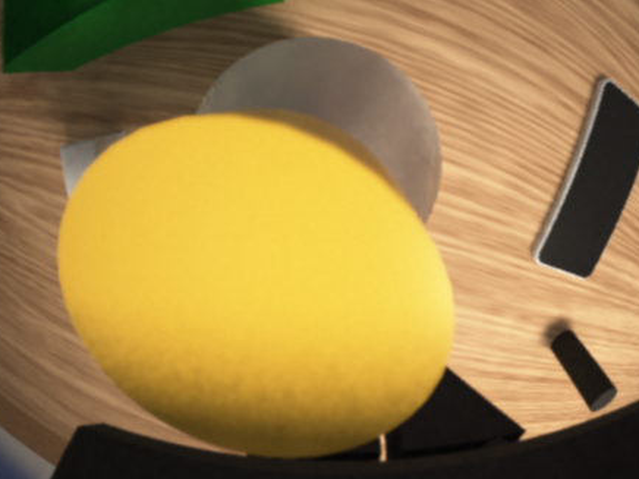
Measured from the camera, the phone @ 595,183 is 7.0 in away.
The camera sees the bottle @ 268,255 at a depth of 0.7 in.
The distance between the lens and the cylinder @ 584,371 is 7.8 in.
